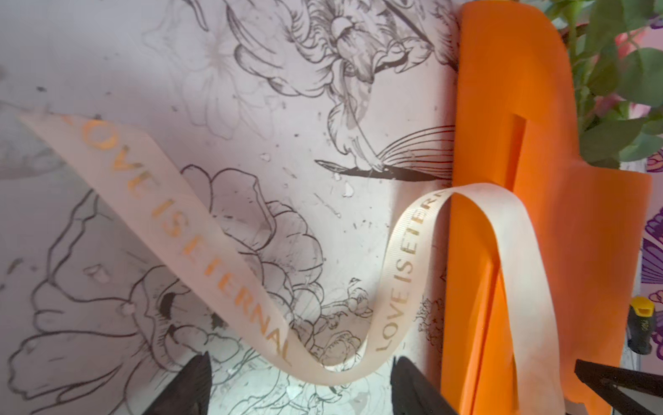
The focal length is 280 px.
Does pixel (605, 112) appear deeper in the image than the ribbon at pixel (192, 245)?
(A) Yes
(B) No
(A)
